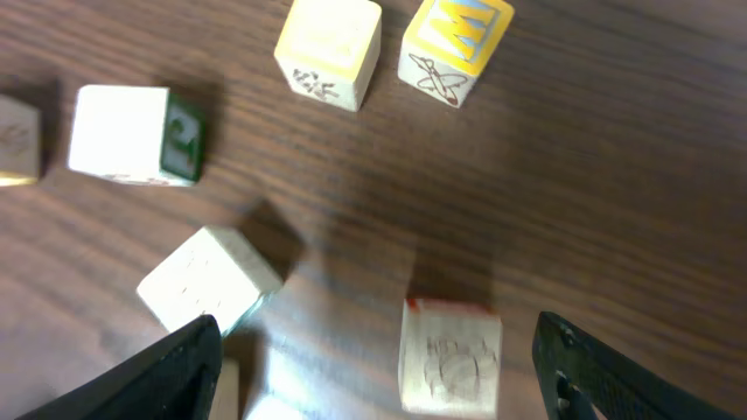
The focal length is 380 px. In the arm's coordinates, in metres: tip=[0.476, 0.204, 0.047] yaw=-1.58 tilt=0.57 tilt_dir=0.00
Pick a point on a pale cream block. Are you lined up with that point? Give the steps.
Pale cream block: pixel (452, 331)
Spot straight below the gripper: (370, 316)
Gap right in the image ≈ 0.026 m
Gap up in the image ≈ 0.000 m
Image right, in the arm's axes = (cos(yaw), sin(yaw)) = (cos(-1.58), sin(-1.58)) = (-0.009, -1.000)
Image up, in the arm's axes = (-sin(yaw), cos(yaw)) = (1.000, -0.009)
Move = gap right × image right + gap up × image up = 0.026 × (-0.009, -1.000) + 0.000 × (1.000, -0.009) = (0.000, -0.026) m
Goal = tip + move = (0.476, 0.204) + (0.000, -0.026) = (0.476, 0.178) m
Distance to move = √(0.000² + (-0.026)²) = 0.026 m
Lined up (within 0.02 m)? 0.026 ≥ 0.02, so no
